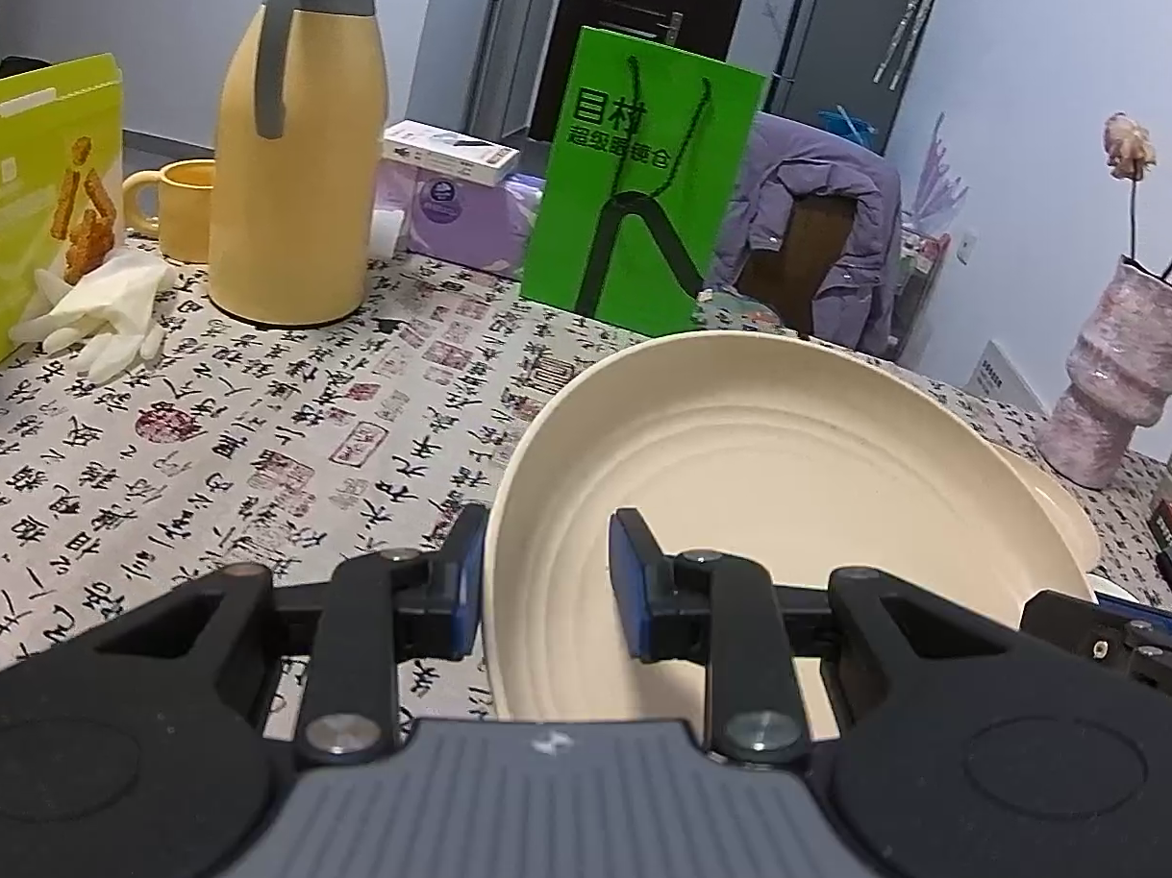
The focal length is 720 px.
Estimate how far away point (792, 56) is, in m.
2.950
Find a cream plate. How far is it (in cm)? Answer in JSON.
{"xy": [1052, 486], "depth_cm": 57.2}
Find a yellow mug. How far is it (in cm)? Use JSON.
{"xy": [182, 226], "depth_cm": 61.8}
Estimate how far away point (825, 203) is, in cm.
129.6
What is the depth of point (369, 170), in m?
0.564
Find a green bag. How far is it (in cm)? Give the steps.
Location: (652, 131)
Edge pixels: (550, 158), (725, 211)
Size in the image = √((725 - 550)² + (211 - 158)²) = 183 px
Physical size ≈ 17.4 cm
Distance from the camera = focal length · physical size / size in the image = 720 · 17.4 / 183 = 68.5 cm
